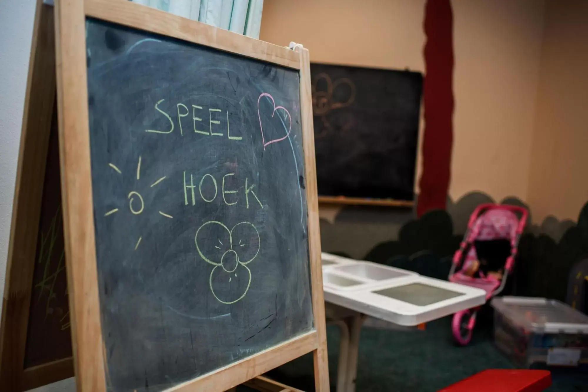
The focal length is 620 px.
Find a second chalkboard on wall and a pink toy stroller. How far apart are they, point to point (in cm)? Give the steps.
Second chalkboard on wall: at (365, 131), depth ≈ 253.2 cm
Pink toy stroller: at (487, 256), depth ≈ 267.7 cm
Difference across the image ≈ 75.6 cm
Depth difference = 267.7 − 253.2 = 14.5 cm
Total distance = √(difference across the image² + depth difference²) = √(75.6² + 14.5²) = 77.0 cm
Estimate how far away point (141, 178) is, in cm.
107.9
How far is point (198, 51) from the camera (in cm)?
114.9
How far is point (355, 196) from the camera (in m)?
2.536
